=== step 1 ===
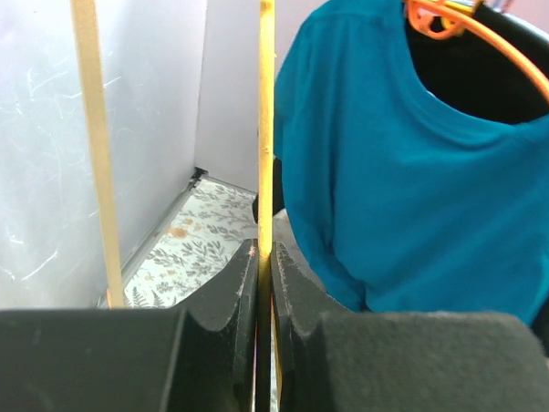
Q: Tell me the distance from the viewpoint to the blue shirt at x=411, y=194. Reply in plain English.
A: Looking through the camera, the blue shirt at x=411, y=194 is about 37.3 cm away.
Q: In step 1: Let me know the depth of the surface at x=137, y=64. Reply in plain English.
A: The depth of the surface at x=137, y=64 is 51.7 cm.
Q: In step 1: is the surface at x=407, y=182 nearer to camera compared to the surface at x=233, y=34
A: Yes
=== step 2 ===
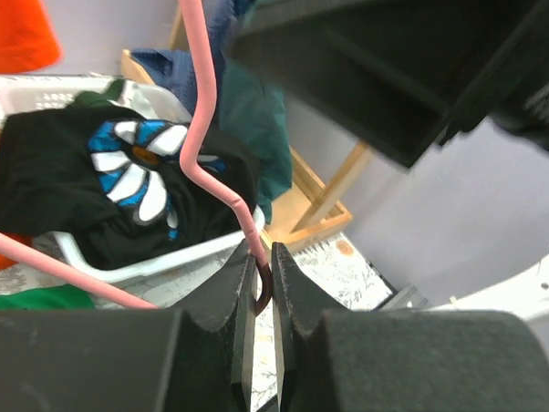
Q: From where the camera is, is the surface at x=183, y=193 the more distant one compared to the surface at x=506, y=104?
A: Yes
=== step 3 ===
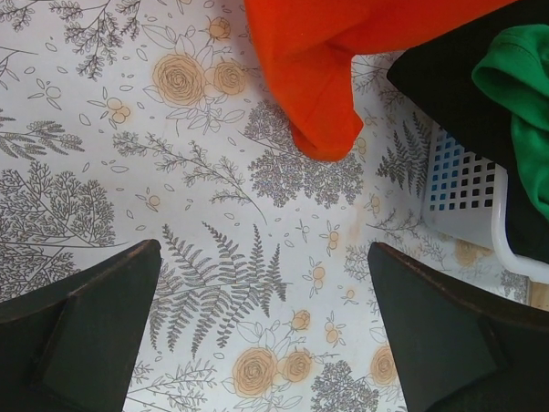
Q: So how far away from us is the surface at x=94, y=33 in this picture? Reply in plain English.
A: The surface at x=94, y=33 appears at a camera distance of 23.9 cm.
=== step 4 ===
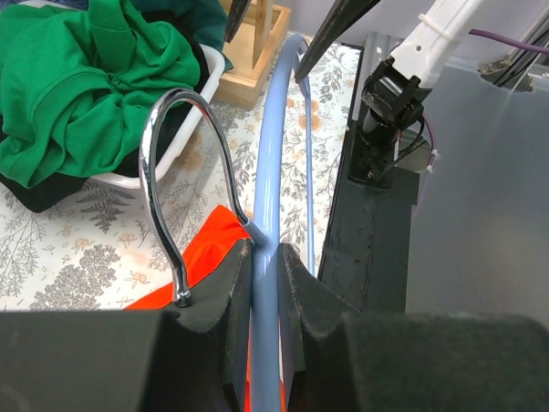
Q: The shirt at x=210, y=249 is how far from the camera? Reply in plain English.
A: Measured from the camera, the shirt at x=210, y=249 is 44.0 cm away.
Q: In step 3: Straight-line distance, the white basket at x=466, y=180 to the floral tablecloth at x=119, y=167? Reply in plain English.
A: As the crow flies, the white basket at x=466, y=180 to the floral tablecloth at x=119, y=167 is 29.5 cm.
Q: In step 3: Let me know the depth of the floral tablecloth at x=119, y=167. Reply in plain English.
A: The floral tablecloth at x=119, y=167 lies at roughly 24.5 cm from the camera.
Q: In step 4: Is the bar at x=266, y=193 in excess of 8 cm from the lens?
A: Yes
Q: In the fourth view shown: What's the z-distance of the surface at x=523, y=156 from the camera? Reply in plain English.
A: Along the camera's viewing axis, the surface at x=523, y=156 is 64.5 cm out.
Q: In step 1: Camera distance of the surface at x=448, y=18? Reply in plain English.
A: The distance between the lens and the surface at x=448, y=18 is 32.7 cm.
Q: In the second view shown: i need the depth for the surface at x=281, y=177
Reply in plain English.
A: The surface at x=281, y=177 is at a depth of 59.3 cm.
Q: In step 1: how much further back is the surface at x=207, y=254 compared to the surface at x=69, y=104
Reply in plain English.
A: The front-to-back separation from the surface at x=69, y=104 back to the surface at x=207, y=254 is 29.5 cm.
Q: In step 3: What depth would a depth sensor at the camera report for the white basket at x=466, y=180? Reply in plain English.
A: Relative to the camera, the white basket at x=466, y=180 sits at a depth of 32.8 cm.
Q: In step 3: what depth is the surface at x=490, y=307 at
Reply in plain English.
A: In camera coordinates, the surface at x=490, y=307 has a depth of 8.1 cm.
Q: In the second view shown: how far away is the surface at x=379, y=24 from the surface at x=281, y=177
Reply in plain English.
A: The estimated distance from the surface at x=379, y=24 to the surface at x=281, y=177 is 47.8 cm.
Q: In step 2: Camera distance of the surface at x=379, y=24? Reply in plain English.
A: The surface at x=379, y=24 lies at roughly 11.6 cm from the camera.
